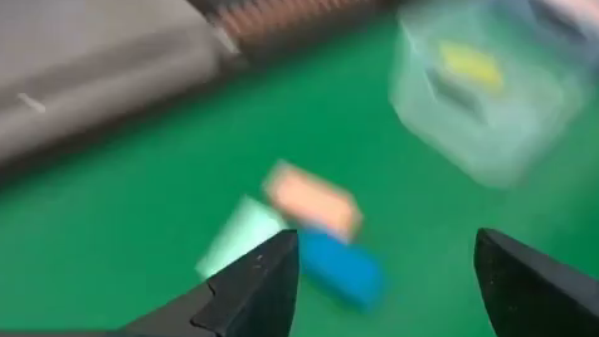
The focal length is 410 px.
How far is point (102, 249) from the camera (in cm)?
26.5
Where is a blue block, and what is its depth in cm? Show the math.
Location: (337, 264)
Edges: (328, 287), (349, 245)
Span in the image = √((349 - 328)² + (287 - 245)²) = 47 px
Real span ≈ 3.0 cm
Distance from the camera = focal length · real span / span in the image = 410 · 3.0 / 47 = 26.2 cm
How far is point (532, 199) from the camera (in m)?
0.34
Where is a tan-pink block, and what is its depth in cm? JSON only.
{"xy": [303, 196], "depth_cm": 29.3}
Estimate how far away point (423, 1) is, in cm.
48.0
